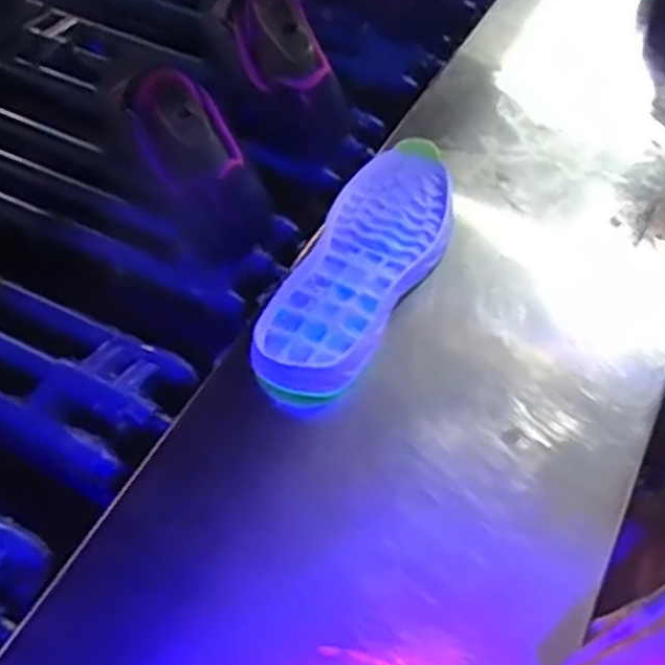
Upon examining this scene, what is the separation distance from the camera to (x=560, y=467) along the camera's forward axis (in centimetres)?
42.0

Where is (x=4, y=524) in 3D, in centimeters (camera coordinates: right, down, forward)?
(-18.8, 11.0, 45.2)

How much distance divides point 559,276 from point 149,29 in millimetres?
471

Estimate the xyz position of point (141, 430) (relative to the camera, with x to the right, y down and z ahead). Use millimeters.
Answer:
(-117, 61, 485)

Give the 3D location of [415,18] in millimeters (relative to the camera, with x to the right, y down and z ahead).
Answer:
(74, -282, 697)

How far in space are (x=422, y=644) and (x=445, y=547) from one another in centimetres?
5.1

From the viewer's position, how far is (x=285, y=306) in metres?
0.478

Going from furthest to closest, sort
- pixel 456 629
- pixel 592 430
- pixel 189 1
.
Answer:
pixel 189 1, pixel 592 430, pixel 456 629

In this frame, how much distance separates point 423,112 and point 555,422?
293 millimetres

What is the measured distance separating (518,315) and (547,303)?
2.2cm

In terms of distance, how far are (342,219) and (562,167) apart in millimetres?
167

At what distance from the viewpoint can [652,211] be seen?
0.527 meters

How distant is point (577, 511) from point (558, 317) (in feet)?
0.421

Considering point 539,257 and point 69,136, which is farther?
point 69,136

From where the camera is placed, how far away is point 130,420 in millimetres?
486

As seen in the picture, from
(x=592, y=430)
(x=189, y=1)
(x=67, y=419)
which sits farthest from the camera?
(x=189, y=1)

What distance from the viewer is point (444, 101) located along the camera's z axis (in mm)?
613

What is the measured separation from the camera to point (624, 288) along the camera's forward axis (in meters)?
0.490

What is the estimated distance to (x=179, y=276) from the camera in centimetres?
56.3

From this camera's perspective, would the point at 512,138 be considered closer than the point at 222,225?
No

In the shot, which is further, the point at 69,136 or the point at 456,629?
the point at 69,136

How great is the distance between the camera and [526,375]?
45.5 centimetres

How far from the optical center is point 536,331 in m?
0.476
